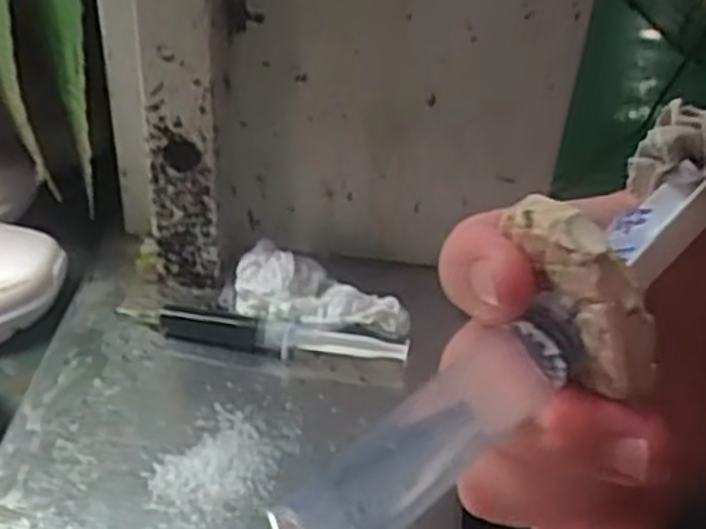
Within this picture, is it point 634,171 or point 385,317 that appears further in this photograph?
point 385,317

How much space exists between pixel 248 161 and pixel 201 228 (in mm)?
49

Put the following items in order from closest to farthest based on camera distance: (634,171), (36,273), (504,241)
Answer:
(504,241)
(634,171)
(36,273)

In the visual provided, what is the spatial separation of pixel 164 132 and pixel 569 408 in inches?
14.61

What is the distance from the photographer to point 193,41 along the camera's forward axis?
1.533 feet

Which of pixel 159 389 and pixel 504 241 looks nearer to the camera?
pixel 504 241

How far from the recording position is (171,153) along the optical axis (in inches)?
20.17

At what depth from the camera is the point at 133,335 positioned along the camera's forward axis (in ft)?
1.761

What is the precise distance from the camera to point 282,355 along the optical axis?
20.68 inches

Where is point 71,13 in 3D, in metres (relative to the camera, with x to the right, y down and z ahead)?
(-0.153, -0.137, 0.509)

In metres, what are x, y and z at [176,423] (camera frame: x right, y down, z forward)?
(-0.093, 0.084, 0.491)

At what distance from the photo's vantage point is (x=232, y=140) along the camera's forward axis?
54.6cm

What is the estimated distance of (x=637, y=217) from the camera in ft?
0.633

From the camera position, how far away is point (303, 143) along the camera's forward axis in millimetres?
542

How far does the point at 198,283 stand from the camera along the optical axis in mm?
569

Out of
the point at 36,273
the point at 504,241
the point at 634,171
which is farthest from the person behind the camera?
the point at 36,273

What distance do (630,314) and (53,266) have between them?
458 mm

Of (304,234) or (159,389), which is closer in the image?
(159,389)

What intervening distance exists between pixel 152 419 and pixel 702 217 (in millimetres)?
356

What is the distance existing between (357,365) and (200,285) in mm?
115

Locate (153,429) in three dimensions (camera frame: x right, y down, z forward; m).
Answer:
(-0.104, 0.086, 0.488)

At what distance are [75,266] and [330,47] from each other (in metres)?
0.243

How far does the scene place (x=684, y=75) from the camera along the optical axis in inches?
41.91
